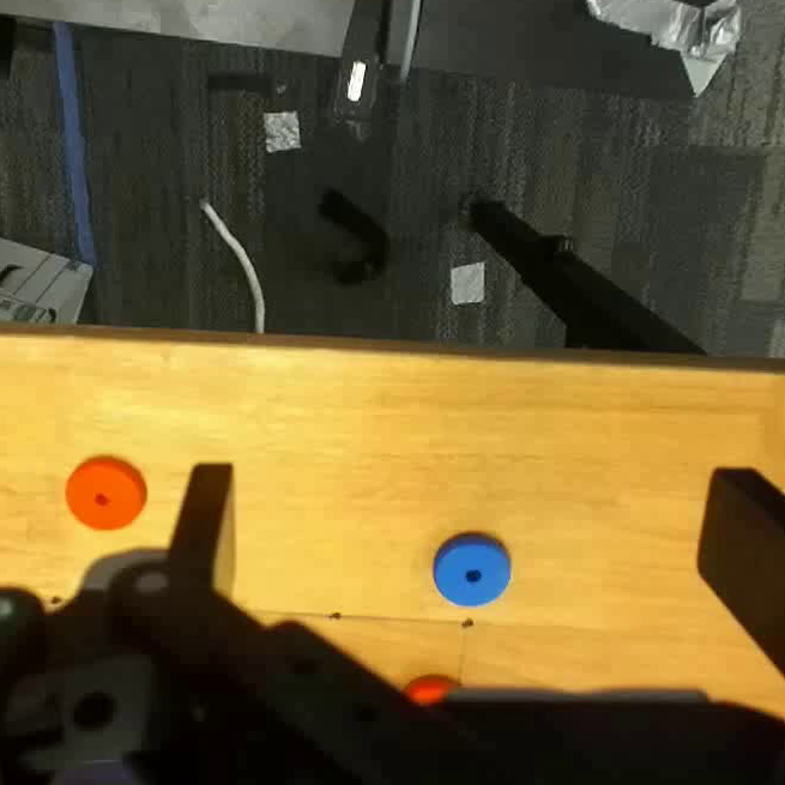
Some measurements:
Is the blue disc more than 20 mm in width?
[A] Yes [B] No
[A] Yes
